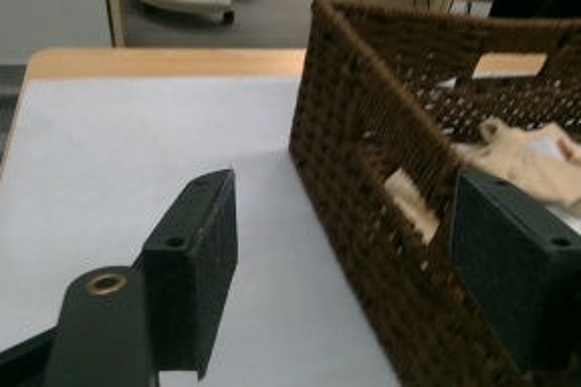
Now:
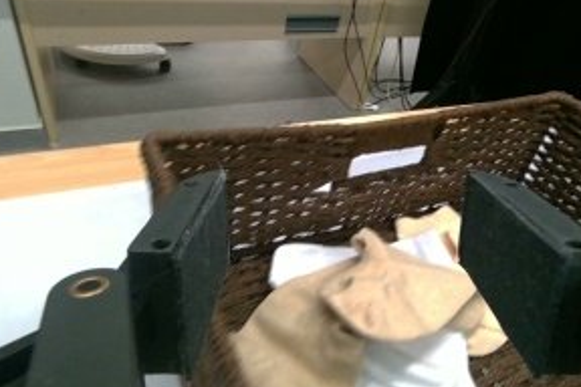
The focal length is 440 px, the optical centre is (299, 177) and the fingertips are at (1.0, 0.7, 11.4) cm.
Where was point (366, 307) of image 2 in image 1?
[508, 170]
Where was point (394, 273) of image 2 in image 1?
[526, 153]
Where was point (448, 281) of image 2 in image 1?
[571, 171]
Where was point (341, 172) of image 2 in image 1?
[469, 68]
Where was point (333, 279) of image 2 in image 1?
[470, 152]
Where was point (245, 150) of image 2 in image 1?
[392, 28]
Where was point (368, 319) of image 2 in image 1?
[513, 177]
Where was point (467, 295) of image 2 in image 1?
out of view
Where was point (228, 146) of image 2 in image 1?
[380, 21]
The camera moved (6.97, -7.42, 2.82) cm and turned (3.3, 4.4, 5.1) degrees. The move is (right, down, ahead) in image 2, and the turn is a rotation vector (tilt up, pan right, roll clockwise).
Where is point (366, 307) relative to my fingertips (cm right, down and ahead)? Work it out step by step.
Match in image 1: (508, 170)
Lens distortion: small
Without the rotation = (508, 170) rotated by (-3.3, -4.4, -5.1) degrees = (468, 179)
Disparity in y = 179 - 307 = -128 px
Pixels from centre = 179 - 177 = 2 px
Depth = (focal length * move down - pixels from centre * move ahead) / disparity = (440 * (-7.42) - 2 * 2.82) / (-128) = (-3264.8 - 5.64) / (-128) = -3270.44 / (-128) = 25.6 cm
Right of the camera = (x - centre x) * depth / focal length = (366 - 299) * 25.6 / 440 = 3.9 cm
Down from the camera = (y - centre y) * depth / focal length = (307 - 177) * 25.6 / 440 = 7.6 cm
From the fingertips = (right, down, depth) - fingertips = (3.9, 7.6, 25.6) - (1.0, 0.7, 11.4) = (2.9, 6.9, 14.2) cm
Between the fingers? no
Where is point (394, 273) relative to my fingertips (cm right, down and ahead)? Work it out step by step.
Match in image 1: (526, 153)
Lens distortion: small
Without the rotation = (526, 153) rotated by (-3.3, -4.4, -5.1) degrees = (482, 161)
Disparity in y = 161 - 273 = -112 px
Pixels from centre = 161 - 177 = -16 px
Depth = (focal length * move down - pixels from centre * move ahead) / disparity = (440 * (-7.42) - (-16) * 2.82) / (-112) = (-3264.8 - (-45.12)) / (-112) = -3219.68 / (-112) = 28.7 cm
Right of the camera = (x - centre x) * depth / focal length = (394 - 299) * 28.7 / 440 = 6.2 cm
Down from the camera = (y - centre y) * depth / focal length = (273 - 177) * 28.7 / 440 = 6.3 cm
From the fingertips = (right, down, depth) - fingertips = (6.2, 6.3, 28.7) - (1.0, 0.7, 11.4) = (5.2, 5.6, 17.3) cm
Between the fingers? no
